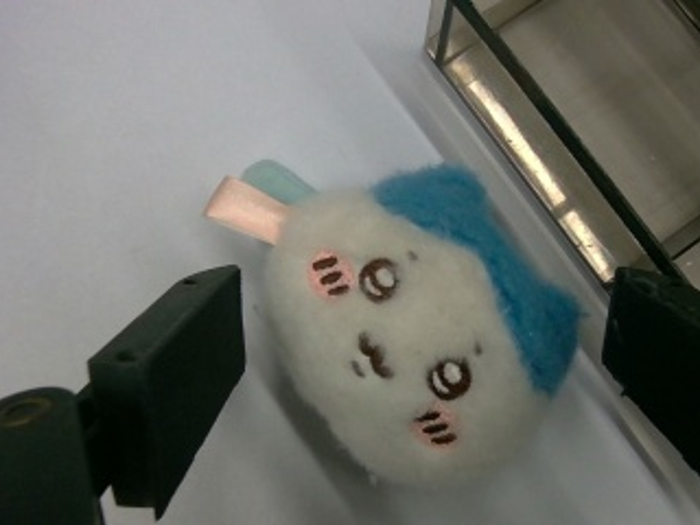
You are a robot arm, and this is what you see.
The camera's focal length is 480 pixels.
Measured across, the plush toy at <425, 329> comes to 0.06 meters.
The plush toy at <425, 329> is at a depth of 0.08 meters.
